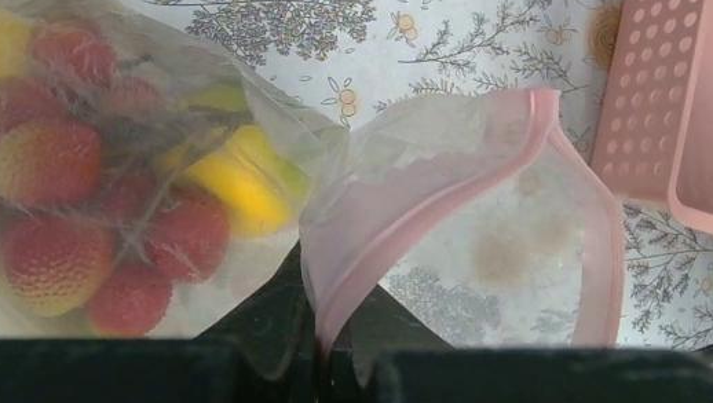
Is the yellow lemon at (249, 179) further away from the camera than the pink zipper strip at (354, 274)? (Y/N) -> Y
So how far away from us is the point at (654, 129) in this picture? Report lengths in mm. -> ~350 mm
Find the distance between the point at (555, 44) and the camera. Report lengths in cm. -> ~39.8 cm
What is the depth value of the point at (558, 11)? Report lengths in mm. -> ~397 mm
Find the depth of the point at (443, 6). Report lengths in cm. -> ~37.4 cm
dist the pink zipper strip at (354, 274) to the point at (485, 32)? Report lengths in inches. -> ~12.4 in
